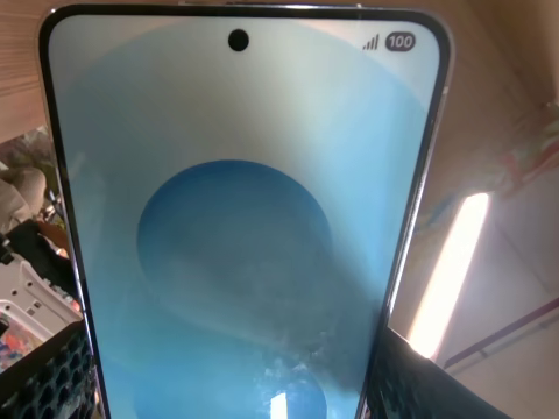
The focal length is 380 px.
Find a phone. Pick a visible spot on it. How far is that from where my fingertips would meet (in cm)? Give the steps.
Where the fingertips would meet: pixel (230, 344), depth ≈ 9.5 cm
Phone: pixel (242, 114), depth ≈ 7.0 cm
Ahead = object depth − fingertip depth = 7.0 − 9.5 = -2.5 cm
Right of the fingertips ≈ 0.2 cm
Down from the fingertips ≈ -5.1 cm
Distance = √(ahead² + right² + down²) = √((-2.5)² + 0.2² + (-5.1)²) = 5.7 cm
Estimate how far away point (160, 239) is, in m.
0.082
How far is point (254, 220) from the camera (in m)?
0.079
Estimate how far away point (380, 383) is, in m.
0.090
